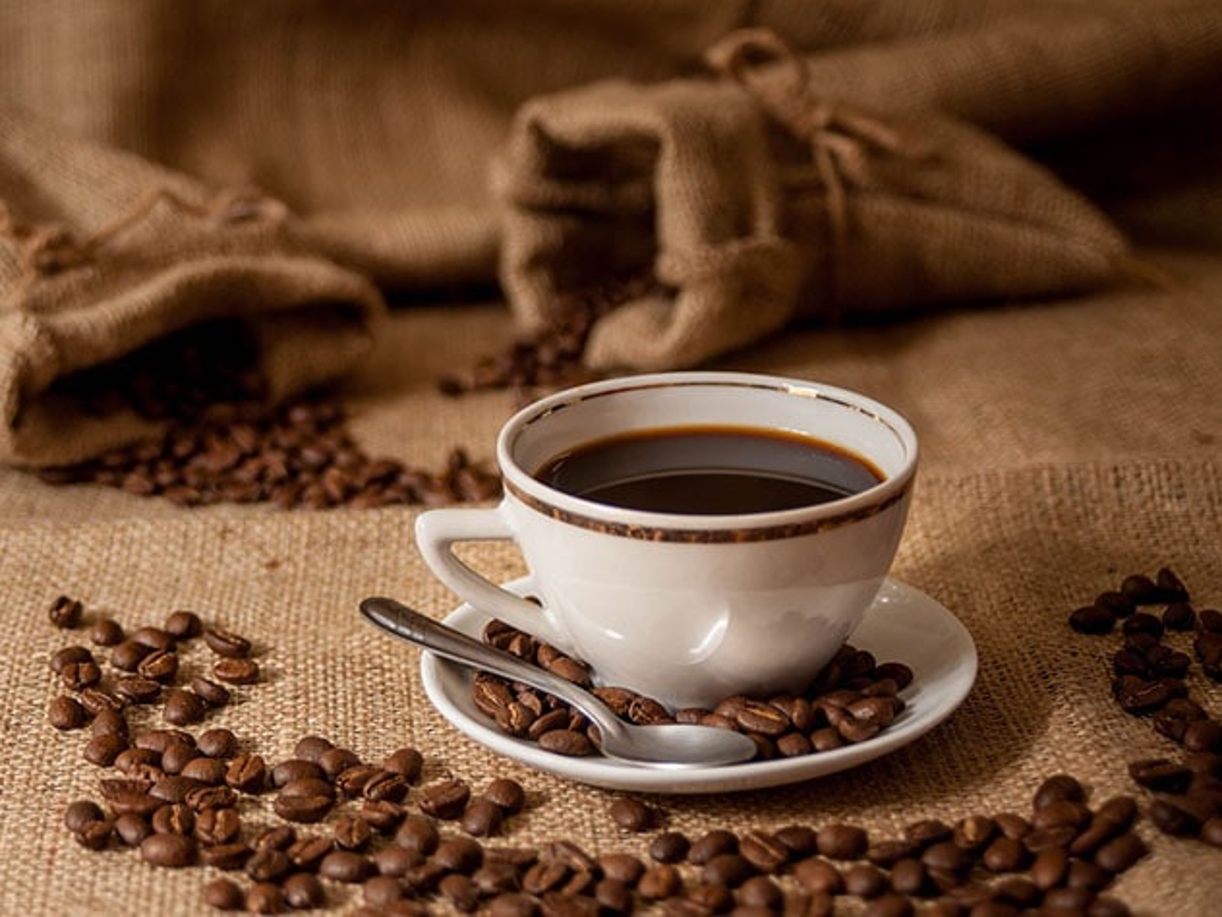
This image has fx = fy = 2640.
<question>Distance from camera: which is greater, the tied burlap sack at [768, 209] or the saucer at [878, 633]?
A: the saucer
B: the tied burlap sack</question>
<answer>B: the tied burlap sack</answer>
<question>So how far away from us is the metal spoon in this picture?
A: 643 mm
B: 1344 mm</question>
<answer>A: 643 mm</answer>
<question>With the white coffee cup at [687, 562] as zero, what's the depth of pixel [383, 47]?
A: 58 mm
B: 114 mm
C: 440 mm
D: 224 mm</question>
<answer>C: 440 mm</answer>
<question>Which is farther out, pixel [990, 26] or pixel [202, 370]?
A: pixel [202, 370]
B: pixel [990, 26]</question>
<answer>B: pixel [990, 26]</answer>
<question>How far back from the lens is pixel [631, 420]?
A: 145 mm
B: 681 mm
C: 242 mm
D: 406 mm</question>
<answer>B: 681 mm</answer>
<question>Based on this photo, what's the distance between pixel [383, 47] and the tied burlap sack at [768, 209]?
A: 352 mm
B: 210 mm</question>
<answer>B: 210 mm</answer>
